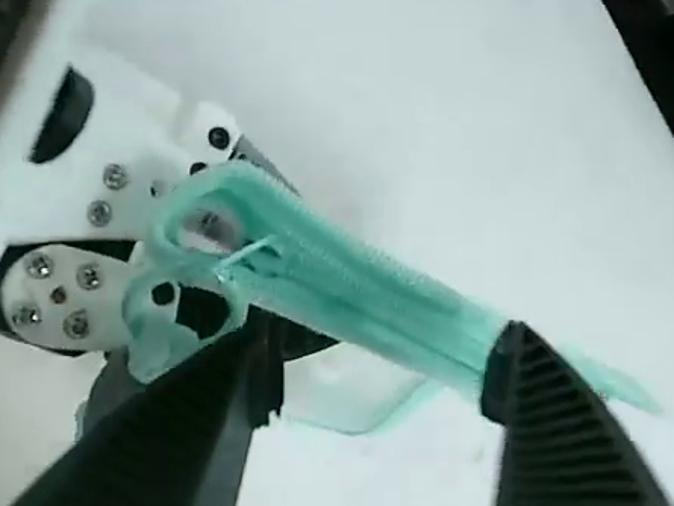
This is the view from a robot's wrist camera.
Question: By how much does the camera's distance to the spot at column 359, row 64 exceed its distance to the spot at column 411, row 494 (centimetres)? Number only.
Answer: 6.7

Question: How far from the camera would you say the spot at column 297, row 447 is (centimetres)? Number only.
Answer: 32.9

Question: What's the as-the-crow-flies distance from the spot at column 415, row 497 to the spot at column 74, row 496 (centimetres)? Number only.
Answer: 28.2

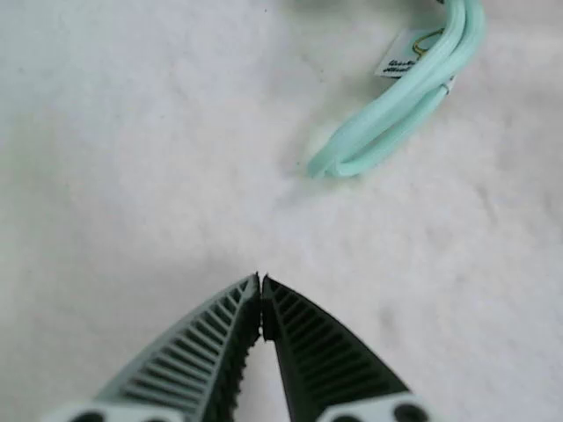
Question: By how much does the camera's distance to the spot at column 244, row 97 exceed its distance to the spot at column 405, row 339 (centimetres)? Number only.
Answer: 2.9

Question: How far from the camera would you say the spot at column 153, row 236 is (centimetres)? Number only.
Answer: 17.2

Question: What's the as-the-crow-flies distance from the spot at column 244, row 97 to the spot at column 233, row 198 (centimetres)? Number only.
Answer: 4.8

